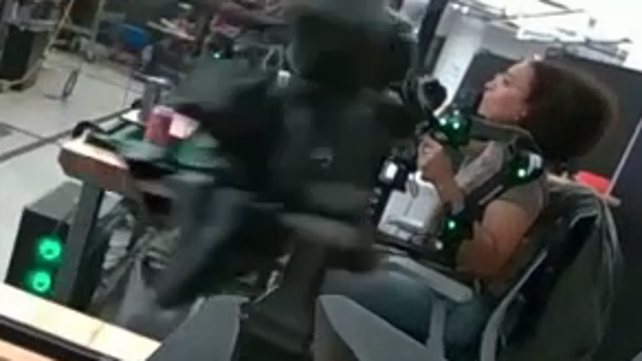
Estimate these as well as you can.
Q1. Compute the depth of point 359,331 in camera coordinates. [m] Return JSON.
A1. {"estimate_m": 0.09}

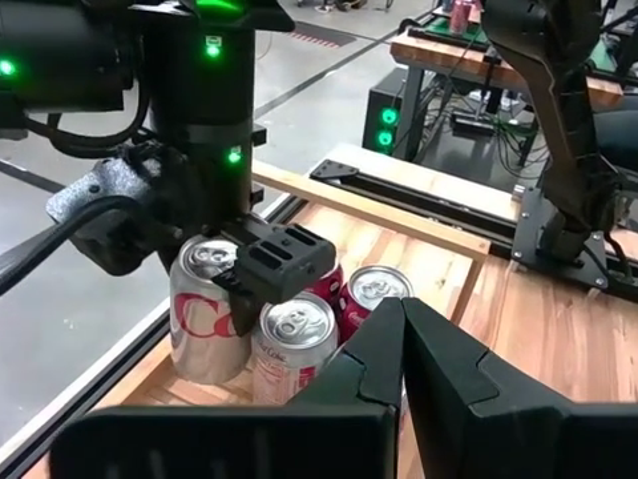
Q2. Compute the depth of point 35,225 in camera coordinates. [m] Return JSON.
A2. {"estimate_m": 1.90}

